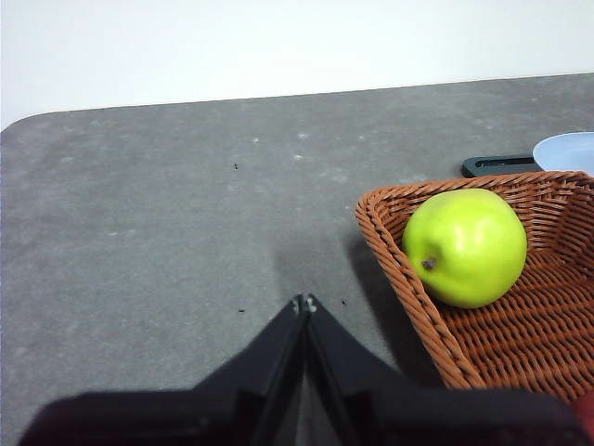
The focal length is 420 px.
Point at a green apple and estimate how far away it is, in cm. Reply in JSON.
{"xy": [465, 243], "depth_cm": 23.9}
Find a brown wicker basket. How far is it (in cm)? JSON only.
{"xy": [529, 341], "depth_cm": 25.3}
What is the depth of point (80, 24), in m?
0.620
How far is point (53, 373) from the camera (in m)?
0.258
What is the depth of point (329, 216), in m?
0.400
